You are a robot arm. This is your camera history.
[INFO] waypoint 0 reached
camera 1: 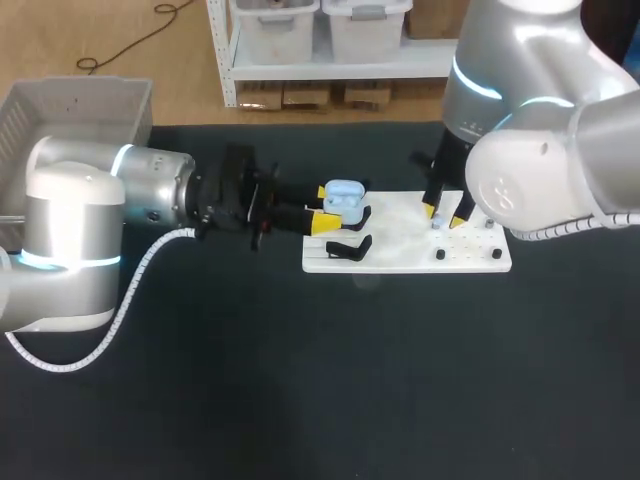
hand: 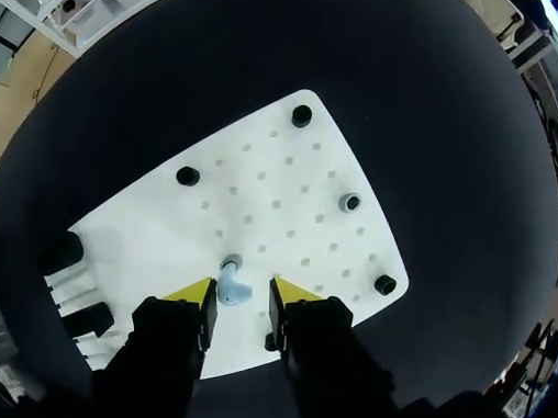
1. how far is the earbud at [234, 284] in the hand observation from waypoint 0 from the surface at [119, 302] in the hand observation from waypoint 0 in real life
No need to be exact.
11 centimetres
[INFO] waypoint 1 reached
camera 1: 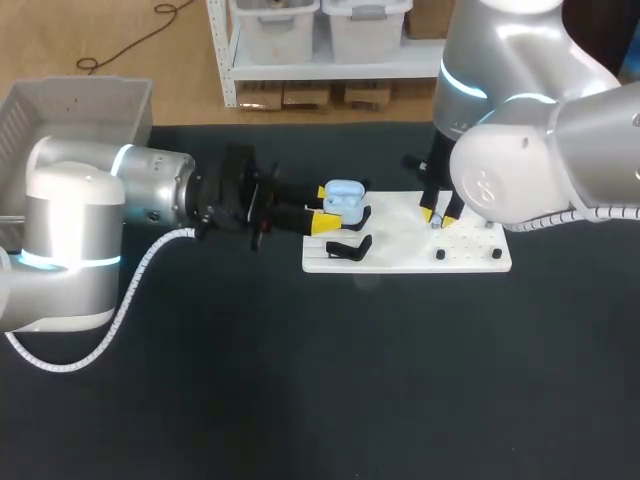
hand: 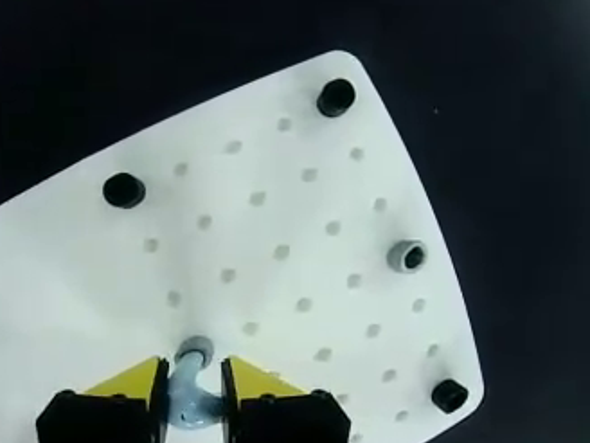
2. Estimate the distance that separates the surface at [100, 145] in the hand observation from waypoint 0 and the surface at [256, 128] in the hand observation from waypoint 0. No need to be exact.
13 centimetres
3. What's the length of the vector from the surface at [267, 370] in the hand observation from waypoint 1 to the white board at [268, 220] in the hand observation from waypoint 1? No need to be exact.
5 centimetres
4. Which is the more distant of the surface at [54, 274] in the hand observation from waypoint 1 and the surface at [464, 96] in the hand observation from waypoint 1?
the surface at [464, 96] in the hand observation from waypoint 1
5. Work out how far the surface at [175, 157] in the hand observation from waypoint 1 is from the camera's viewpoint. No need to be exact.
13 centimetres
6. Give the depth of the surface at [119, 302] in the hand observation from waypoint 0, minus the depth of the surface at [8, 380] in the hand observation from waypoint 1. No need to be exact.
3 centimetres
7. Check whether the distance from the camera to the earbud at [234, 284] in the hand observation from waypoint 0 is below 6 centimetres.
nope
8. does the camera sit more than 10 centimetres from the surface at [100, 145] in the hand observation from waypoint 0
yep
